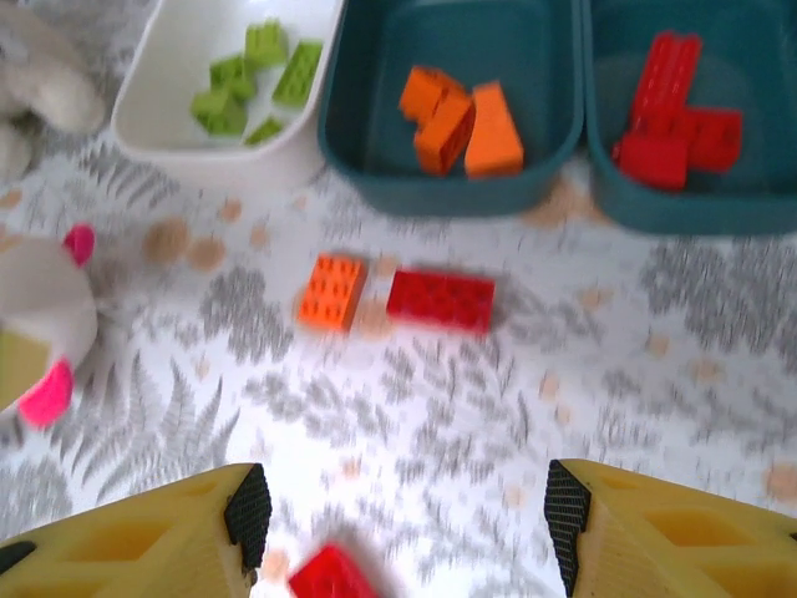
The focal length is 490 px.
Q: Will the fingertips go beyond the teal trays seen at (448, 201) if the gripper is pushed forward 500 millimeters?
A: Yep
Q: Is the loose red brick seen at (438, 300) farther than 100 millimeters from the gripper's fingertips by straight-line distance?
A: Yep
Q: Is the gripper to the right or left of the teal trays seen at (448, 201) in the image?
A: Left
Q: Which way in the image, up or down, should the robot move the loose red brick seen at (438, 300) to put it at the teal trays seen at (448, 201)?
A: Up
